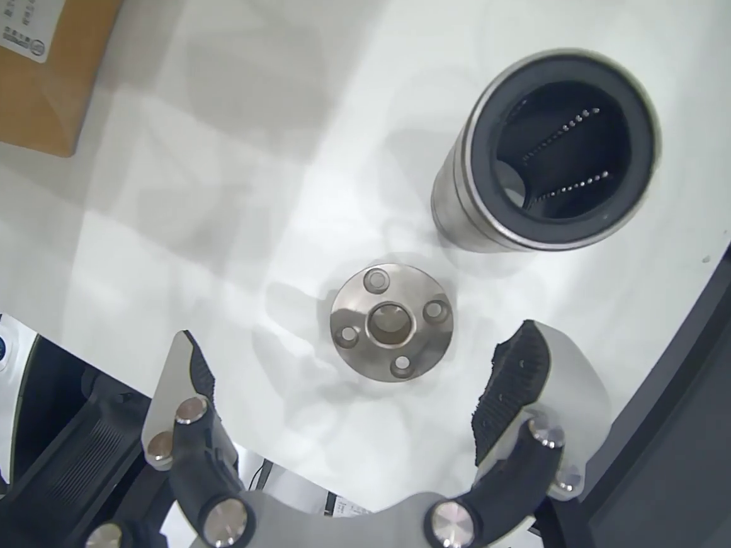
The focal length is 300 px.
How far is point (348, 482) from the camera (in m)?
0.187
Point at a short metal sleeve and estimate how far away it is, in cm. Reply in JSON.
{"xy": [544, 154], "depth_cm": 11.1}
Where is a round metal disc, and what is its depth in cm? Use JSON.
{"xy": [390, 324], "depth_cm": 15.4}
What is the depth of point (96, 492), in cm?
51.3
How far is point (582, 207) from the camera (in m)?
0.088
